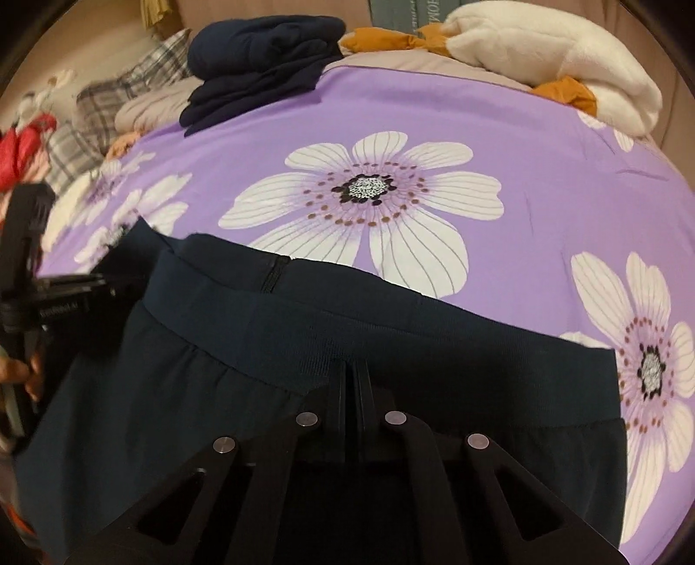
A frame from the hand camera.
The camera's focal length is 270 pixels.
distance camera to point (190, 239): 198 mm.
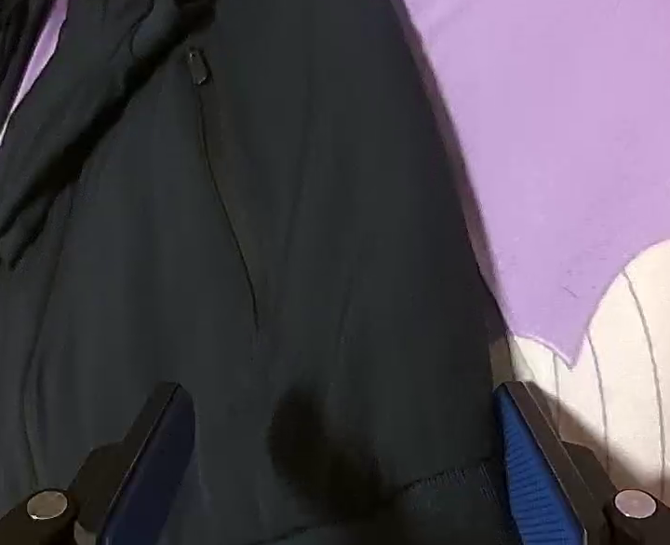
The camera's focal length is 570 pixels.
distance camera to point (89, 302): 259 mm.
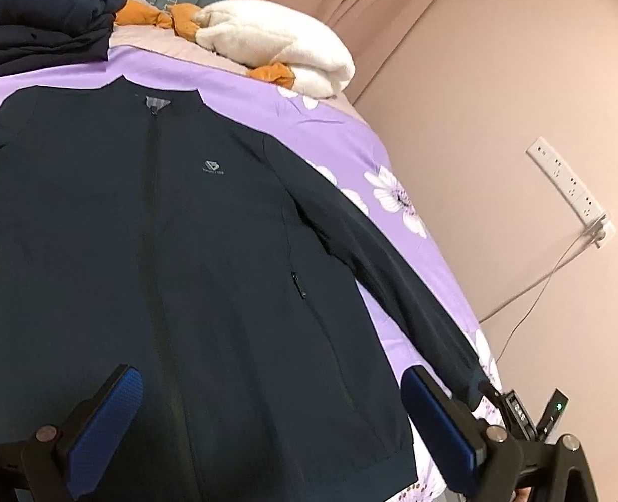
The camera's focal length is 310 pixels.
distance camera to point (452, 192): 1102 mm.
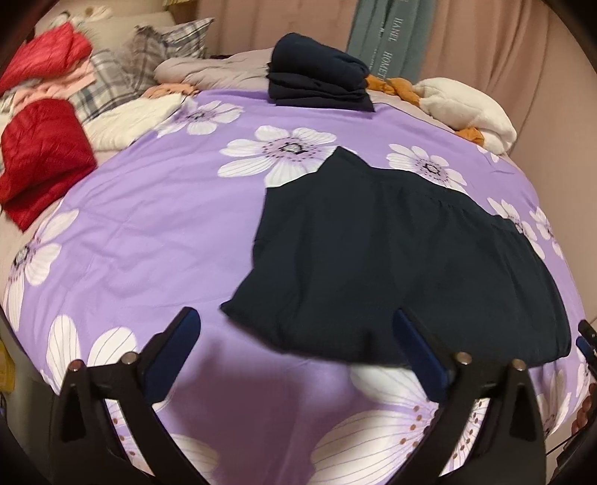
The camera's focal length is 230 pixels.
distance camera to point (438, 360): 63 mm.
